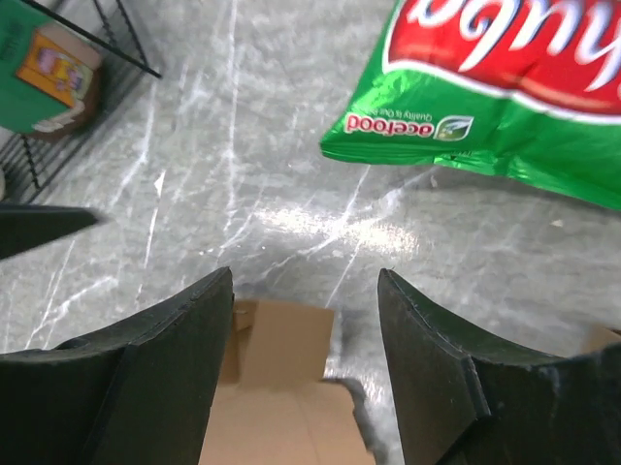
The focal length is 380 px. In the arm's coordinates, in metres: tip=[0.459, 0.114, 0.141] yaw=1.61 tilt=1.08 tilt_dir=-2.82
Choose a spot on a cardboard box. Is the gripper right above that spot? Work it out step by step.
Cardboard box: pixel (277, 416)
Going straight down, the gripper lands at: (396, 280)
Gap right in the image ≈ -0.095 m
Gap up in the image ≈ -0.103 m
Image right, in the arm's axes = (cos(yaw), sin(yaw)) = (cos(1.61), sin(1.61)) = (-0.039, 0.999)
Image up, in the arm's axes = (-sin(yaw), cos(yaw)) = (-0.999, -0.039)
Move = gap right × image right + gap up × image up = -0.095 × (-0.039, 0.999) + (-0.103) × (-0.999, -0.039) = (0.107, -0.091) m
New position = tip + move = (0.459, 0.114) + (0.107, -0.091) = (0.566, 0.023) m
Length of the move = √(0.107² + (-0.091)²) = 0.140 m
Lined up (within 0.02 m)? 0.140 ≥ 0.02, so no
